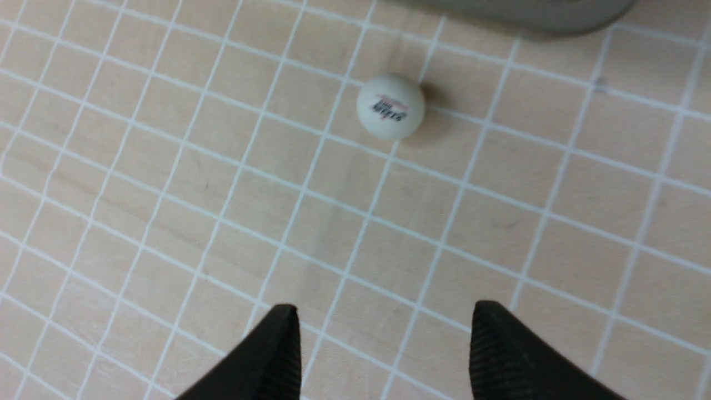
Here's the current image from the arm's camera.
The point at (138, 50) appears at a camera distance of 38 cm.
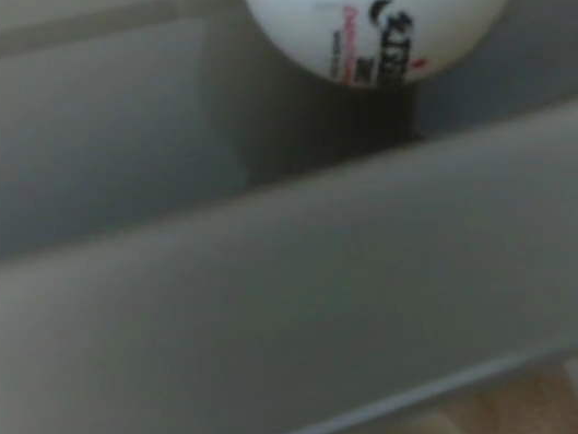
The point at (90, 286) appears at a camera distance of 5 cm.
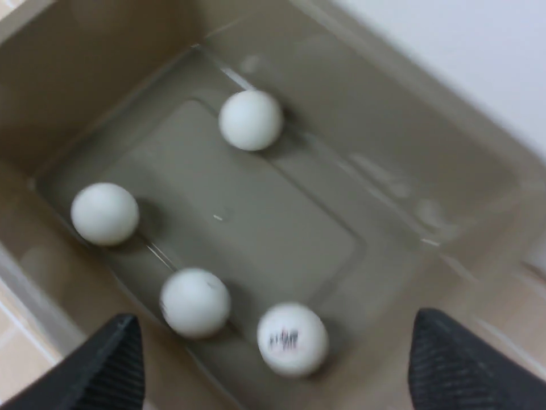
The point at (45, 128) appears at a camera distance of 35 cm.
